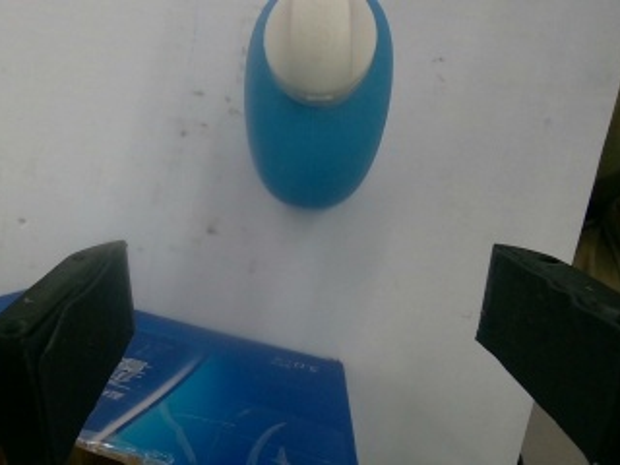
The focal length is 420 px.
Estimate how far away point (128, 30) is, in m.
0.318
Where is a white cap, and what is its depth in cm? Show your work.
Location: (322, 31)
Edges: (266, 52), (372, 52)
Size in the image = 372 - 266 = 106 px
Physical size ≈ 3.1 cm
Distance = focal length * physical size / size in the image = 420 * 3.1 / 106 = 12.3 cm
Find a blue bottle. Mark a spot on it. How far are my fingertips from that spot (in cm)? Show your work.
Where the fingertips would meet: at (299, 260), depth ≈ 11.4 cm
Blue bottle: at (318, 62), depth ≈ 12.0 cm
Ahead = object depth - fingertip depth = 12.0 - 11.4 = 0.6 cm
Right of the fingertips ≈ 0.6 cm
Down from the fingertips ≈ -5.6 cm
Distance = sqrt(ahead^2 + right^2 + down^2) = sqrt(0.6^2 + 0.6^2 + (-5.6)^2) = 5.7 cm
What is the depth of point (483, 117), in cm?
29.5
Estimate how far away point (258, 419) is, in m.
0.208
